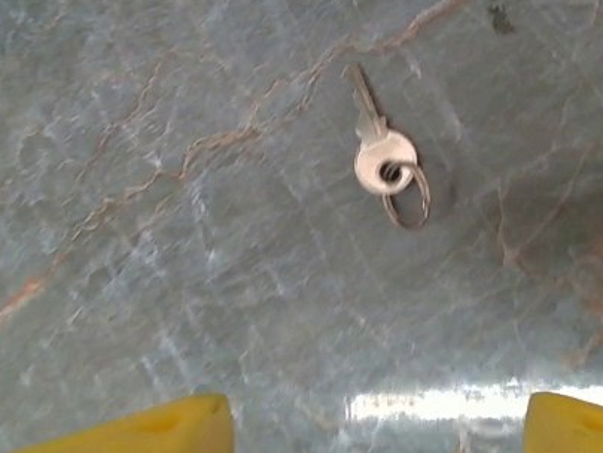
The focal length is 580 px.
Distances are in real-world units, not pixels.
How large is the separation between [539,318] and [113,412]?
0.485 ft

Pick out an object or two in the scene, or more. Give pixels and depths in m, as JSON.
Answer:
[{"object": "small silver key", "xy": [381, 154], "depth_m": 0.130}]

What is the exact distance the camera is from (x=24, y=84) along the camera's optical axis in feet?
0.653

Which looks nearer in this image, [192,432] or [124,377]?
[192,432]

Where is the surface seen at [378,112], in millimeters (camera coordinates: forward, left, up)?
(129, -18, 26)

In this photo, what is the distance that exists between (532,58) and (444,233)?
0.041 meters

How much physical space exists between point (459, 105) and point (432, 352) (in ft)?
0.186

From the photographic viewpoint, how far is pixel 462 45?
4.55 inches

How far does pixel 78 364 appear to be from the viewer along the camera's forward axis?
0.692 ft

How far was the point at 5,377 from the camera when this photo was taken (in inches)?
9.41

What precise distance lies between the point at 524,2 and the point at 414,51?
2.5 cm

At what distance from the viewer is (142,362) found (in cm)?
19.2

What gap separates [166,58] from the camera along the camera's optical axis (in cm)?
16.2

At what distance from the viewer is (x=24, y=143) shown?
0.205 m

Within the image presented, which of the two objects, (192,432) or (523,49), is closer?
(192,432)

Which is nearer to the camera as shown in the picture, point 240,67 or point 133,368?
point 240,67

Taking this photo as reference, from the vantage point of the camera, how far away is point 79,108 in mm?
186

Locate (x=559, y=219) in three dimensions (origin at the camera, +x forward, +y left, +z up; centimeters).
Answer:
(11.1, -5.2, 0.1)
